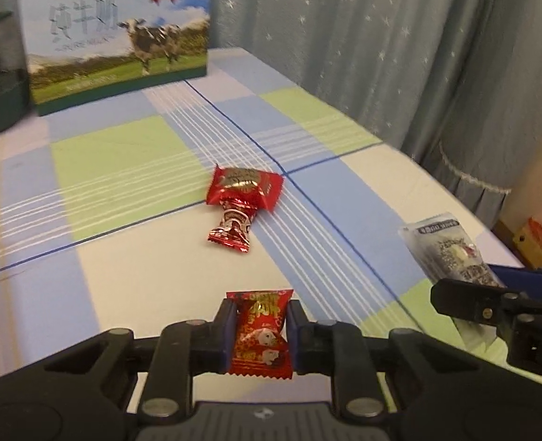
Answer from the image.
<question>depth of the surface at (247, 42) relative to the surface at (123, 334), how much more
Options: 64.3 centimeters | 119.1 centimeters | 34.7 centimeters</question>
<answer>64.3 centimeters</answer>
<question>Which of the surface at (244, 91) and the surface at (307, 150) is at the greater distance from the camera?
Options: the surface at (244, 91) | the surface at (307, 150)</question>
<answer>the surface at (244, 91)</answer>
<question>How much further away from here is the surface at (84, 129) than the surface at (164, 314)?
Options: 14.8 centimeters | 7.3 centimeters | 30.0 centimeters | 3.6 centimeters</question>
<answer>14.8 centimeters</answer>
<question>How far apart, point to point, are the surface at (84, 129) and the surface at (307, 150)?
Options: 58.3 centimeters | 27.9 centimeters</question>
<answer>27.9 centimeters</answer>
